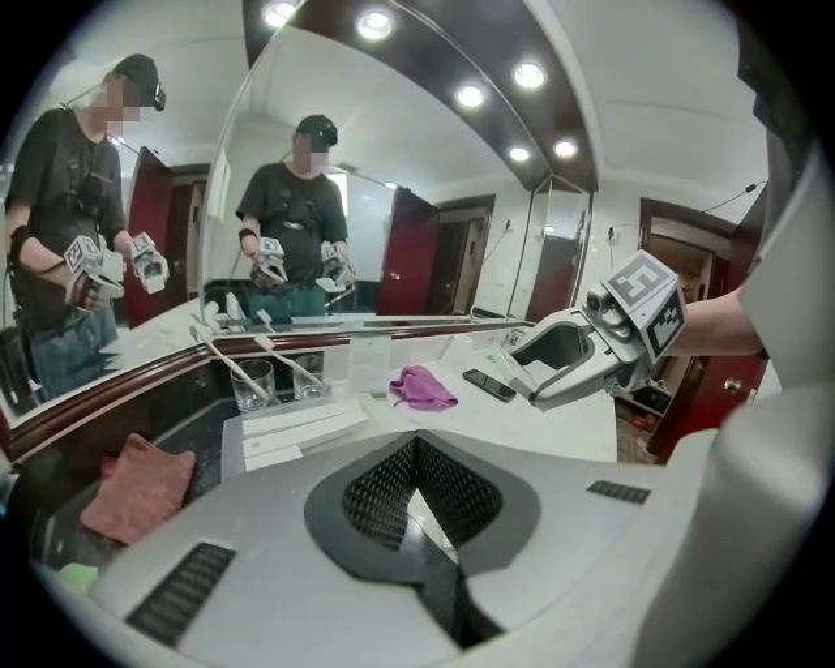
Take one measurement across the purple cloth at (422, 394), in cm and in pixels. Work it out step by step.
Physical size ≈ 13.5 cm
Edge pixels: (400, 373), (439, 410)
Size in pixels = √((439 − 400)² + (410 − 373)²) = 54 px
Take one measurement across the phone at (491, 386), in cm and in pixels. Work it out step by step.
Physical size ≈ 16.9 cm
Edge pixels: (465, 371), (513, 398)
Size in pixels = √((513 − 465)² + (398 − 371)²) = 55 px
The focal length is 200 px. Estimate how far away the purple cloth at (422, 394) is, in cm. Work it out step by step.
Depth = focal length × physical size ÷ size in pixels = 200 × 13.5 ÷ 54 = 50.0 cm
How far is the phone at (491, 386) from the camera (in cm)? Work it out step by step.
Depth = focal length × physical size ÷ size in pixels = 200 × 16.9 ÷ 55 = 61.5 cm
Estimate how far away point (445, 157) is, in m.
1.359
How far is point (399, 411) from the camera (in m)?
0.411
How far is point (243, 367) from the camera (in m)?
0.294
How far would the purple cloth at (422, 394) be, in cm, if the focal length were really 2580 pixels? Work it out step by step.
Depth = focal length × physical size ÷ size in pixels = 2580 × 13.5 ÷ 54 = 645.0 cm
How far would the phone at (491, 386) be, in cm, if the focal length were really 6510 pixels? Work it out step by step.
Depth = focal length × physical size ÷ size in pixels = 6510 × 16.9 ÷ 55 = 2000.3 cm
